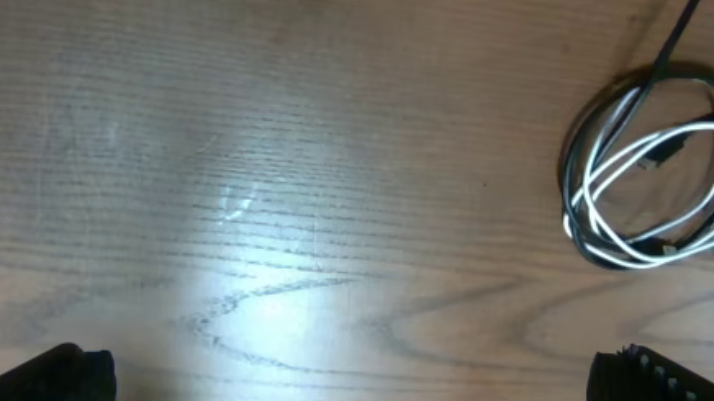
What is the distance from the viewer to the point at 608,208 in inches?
12.90

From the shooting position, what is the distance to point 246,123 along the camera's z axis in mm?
255

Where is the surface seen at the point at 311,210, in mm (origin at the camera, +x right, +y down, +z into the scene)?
(-24, 5, 285)

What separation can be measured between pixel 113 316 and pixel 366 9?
210 mm

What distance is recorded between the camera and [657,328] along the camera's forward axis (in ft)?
1.285

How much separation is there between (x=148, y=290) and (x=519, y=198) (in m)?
0.215

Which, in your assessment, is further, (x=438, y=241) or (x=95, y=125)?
(x=438, y=241)

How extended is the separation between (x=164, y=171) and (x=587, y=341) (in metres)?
0.308

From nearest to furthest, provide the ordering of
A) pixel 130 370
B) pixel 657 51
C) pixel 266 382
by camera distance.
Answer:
pixel 657 51 → pixel 130 370 → pixel 266 382

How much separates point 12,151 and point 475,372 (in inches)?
12.15

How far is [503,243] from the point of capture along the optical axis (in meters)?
0.323

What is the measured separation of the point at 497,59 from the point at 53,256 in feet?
0.802

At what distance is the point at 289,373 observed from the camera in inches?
13.24

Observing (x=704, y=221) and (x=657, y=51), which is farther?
(x=704, y=221)

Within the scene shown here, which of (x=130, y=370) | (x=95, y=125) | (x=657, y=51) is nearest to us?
(x=95, y=125)

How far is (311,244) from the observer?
0.295 meters

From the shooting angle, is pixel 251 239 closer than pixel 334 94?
No

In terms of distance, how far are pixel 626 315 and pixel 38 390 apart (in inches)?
15.23

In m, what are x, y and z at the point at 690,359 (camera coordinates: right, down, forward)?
(0.261, 0.124, 0.417)

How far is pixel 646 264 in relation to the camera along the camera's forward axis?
34.8 cm

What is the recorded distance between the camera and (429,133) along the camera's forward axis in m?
0.278

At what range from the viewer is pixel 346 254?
11.92 inches

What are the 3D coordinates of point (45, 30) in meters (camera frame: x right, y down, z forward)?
(-0.130, -0.071, 0.218)
